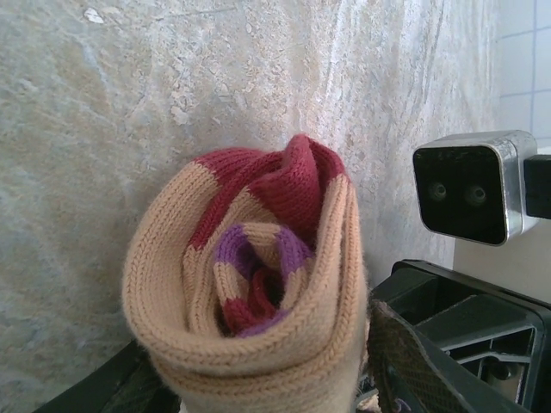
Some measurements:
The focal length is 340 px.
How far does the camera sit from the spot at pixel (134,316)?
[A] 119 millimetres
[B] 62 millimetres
[B] 62 millimetres
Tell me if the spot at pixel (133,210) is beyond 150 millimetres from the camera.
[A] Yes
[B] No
[B] No
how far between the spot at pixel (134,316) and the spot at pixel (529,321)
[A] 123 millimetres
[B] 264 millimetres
[A] 123 millimetres
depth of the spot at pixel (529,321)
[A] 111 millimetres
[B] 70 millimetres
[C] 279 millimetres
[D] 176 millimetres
[A] 111 millimetres
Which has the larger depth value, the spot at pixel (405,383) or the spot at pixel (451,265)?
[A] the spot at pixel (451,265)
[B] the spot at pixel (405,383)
[A] the spot at pixel (451,265)
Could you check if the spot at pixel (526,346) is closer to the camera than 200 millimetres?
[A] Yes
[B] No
[A] Yes
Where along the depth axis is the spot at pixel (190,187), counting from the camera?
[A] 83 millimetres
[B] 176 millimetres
[A] 83 millimetres
